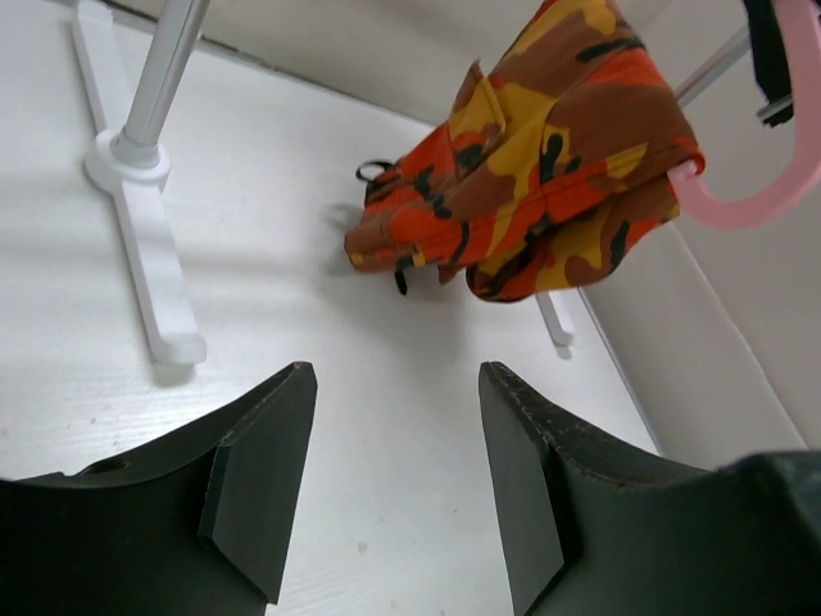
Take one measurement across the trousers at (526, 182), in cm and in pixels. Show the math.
Real span ≈ 22.0 cm
Edges: (435, 265), (656, 66)
Span in pixels = √((656 - 435)² + (265 - 66)²) = 297 px
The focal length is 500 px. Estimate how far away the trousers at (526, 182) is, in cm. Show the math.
Depth = focal length · real span / span in pixels = 500 · 22.0 / 297 = 37.0 cm
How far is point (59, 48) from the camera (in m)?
0.444
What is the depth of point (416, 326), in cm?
52.7
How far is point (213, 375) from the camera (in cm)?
37.4
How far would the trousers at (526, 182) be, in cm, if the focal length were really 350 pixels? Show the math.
Depth = focal length · real span / span in pixels = 350 · 22.0 / 297 = 25.9 cm
